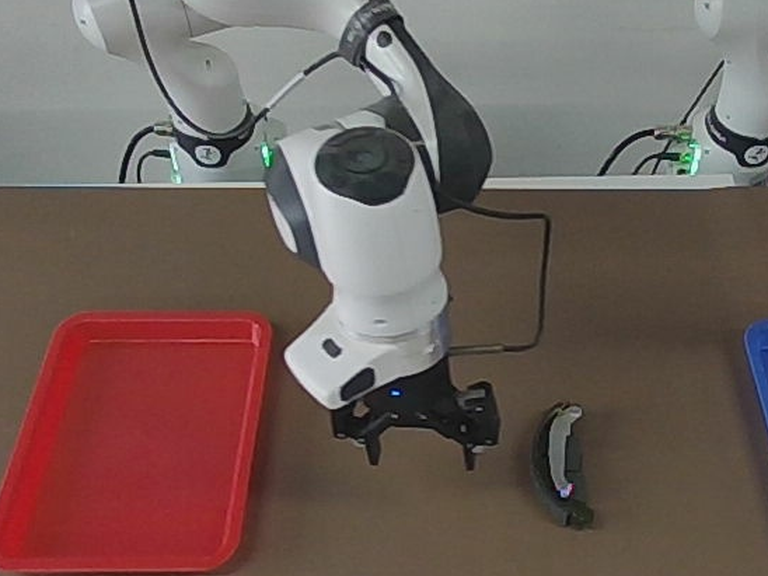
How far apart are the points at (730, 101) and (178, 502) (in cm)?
94.1
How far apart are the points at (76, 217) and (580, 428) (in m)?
0.757
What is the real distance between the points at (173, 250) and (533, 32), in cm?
94.0
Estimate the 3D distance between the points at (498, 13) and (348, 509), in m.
1.159
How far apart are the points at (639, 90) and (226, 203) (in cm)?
103.7
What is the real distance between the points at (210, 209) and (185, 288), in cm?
14.3
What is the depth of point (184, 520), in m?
0.937
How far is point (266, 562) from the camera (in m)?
0.915
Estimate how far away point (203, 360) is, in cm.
105.8
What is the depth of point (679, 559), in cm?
92.5
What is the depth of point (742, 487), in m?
0.976
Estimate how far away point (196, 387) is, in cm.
103.8
